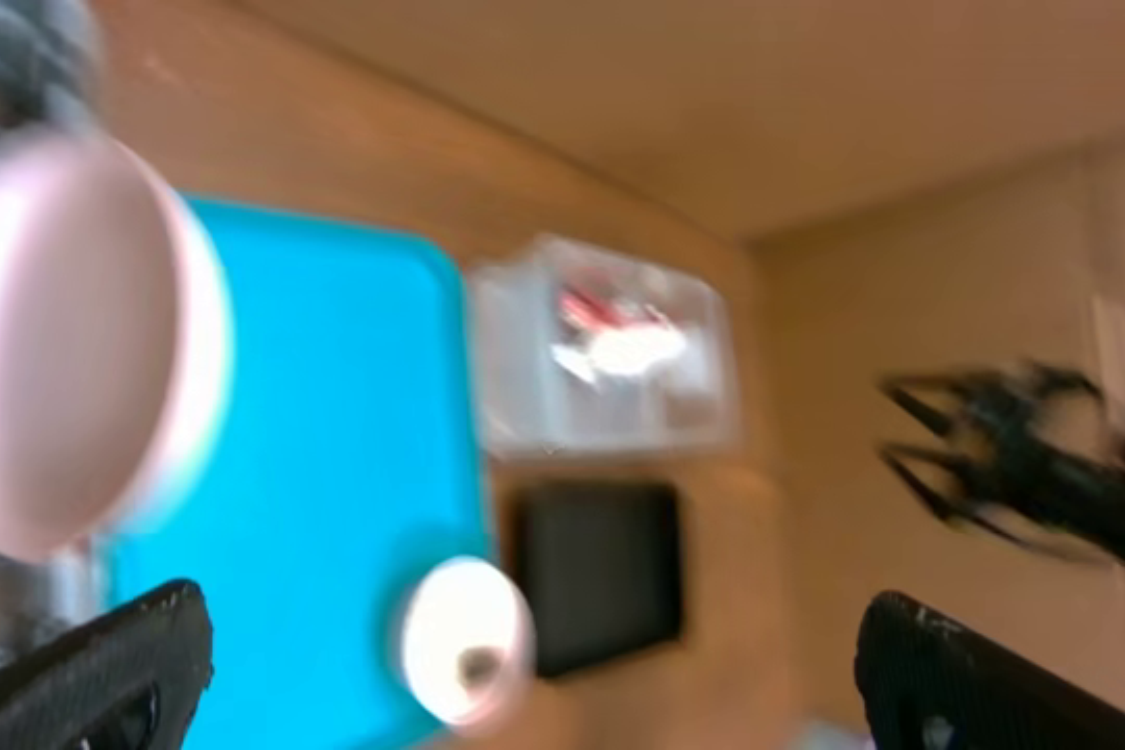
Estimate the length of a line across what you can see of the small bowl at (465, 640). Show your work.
True span ≈ 11.9 cm
Edges: (425, 708), (511, 580)
Apparent span = √((511 − 425)² + (708 − 580)²) = 154 px
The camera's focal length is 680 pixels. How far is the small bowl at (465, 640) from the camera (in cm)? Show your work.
Distance = focal length × true span ÷ apparent span = 680 × 11.9 ÷ 154 = 52.5 cm
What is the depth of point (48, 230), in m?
0.31
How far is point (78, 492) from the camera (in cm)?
28.5
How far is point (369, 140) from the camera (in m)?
0.60
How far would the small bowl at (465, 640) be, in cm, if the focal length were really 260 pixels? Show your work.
Distance = focal length × true span ÷ apparent span = 260 × 11.9 ÷ 154 = 20.1 cm
